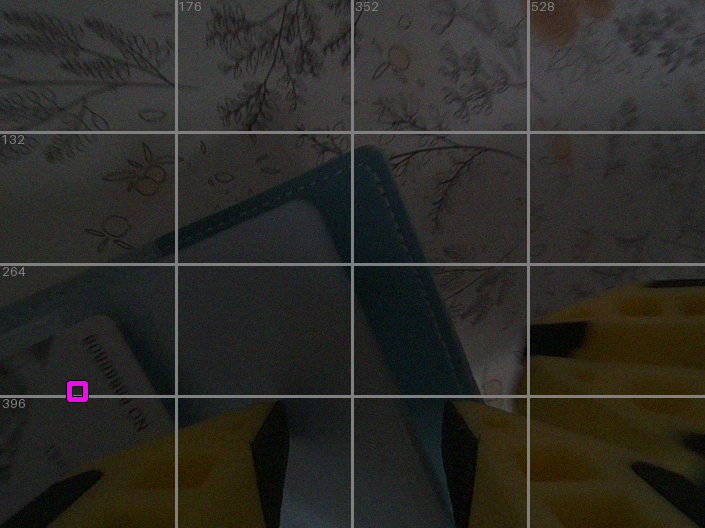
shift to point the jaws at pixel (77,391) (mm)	left 62, up 7
